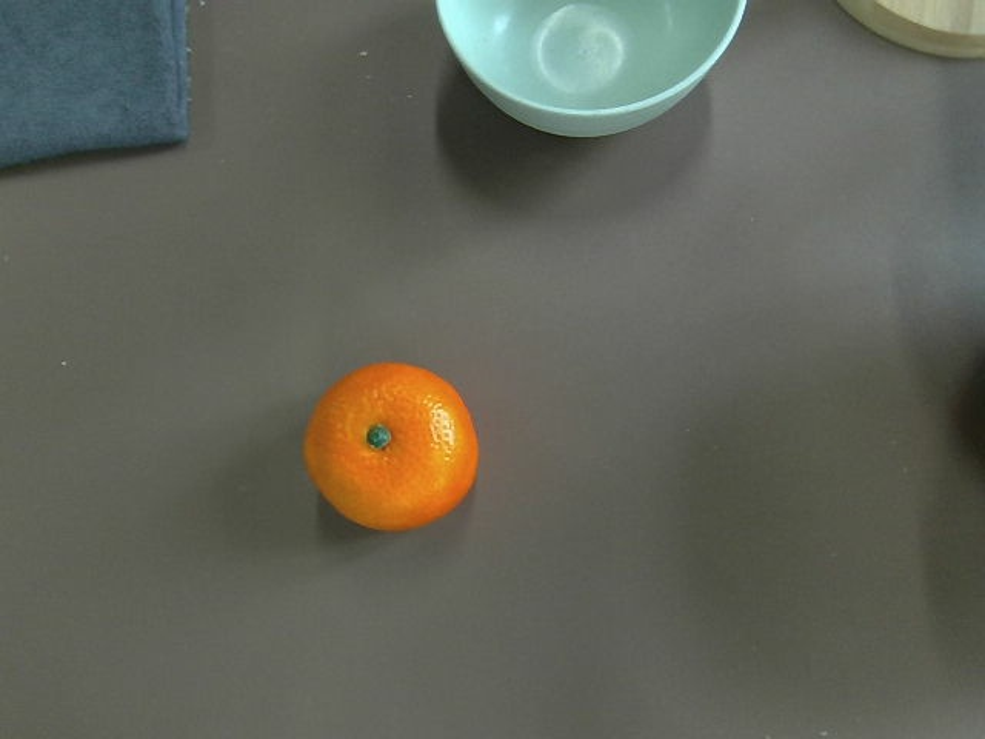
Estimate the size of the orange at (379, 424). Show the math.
Actual size: about 6.9 cm
Endpoints: (353, 371), (429, 523)
Size in pixels = sqrt((429 - 353)^2 + (523 - 371)^2) = 170 px
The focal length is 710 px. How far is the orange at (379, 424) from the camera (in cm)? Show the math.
Distance from the camera = focal length * actual size / size in pixels = 710 * 6.9 / 170 = 28.8 cm
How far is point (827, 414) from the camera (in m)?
0.321
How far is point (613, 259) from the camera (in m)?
0.342
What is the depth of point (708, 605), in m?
0.310
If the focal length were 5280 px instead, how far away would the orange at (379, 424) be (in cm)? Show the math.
Distance from the camera = focal length * actual size / size in pixels = 5280 * 6.9 / 170 = 214.3 cm
